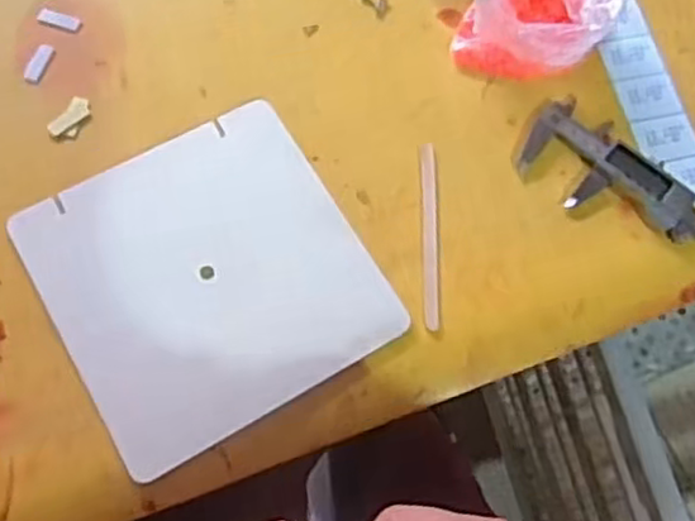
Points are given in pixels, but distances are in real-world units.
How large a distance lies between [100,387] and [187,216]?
113 millimetres

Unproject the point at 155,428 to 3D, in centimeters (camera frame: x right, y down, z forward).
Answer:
(-10.5, 9.2, 45.9)

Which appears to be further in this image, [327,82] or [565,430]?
[565,430]

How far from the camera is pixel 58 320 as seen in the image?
476 millimetres

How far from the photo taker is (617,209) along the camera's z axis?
53.3cm

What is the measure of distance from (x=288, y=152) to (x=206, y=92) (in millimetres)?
69

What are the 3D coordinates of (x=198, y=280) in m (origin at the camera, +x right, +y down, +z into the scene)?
(-0.088, 0.012, 0.493)

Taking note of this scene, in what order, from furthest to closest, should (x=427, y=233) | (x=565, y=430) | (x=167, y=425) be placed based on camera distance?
1. (x=565, y=430)
2. (x=427, y=233)
3. (x=167, y=425)

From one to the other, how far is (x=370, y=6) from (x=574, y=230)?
0.206m

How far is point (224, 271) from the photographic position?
19.55 inches

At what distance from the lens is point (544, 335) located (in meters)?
0.507

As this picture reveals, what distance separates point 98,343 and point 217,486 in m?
0.104

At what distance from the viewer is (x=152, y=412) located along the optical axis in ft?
1.513

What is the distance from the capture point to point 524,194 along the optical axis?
53.4cm

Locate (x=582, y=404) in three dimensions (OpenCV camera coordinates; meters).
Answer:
(0.185, 0.113, 0.672)

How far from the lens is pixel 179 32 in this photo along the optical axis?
557 mm

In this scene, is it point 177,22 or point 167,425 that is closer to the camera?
point 167,425

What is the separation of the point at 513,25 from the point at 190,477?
1.122 ft

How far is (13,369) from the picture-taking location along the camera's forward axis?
1.538 ft

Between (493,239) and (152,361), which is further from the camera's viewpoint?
(493,239)

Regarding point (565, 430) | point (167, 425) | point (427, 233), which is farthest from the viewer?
point (565, 430)

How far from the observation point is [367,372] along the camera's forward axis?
49.1 centimetres

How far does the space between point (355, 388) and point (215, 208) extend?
0.138 meters
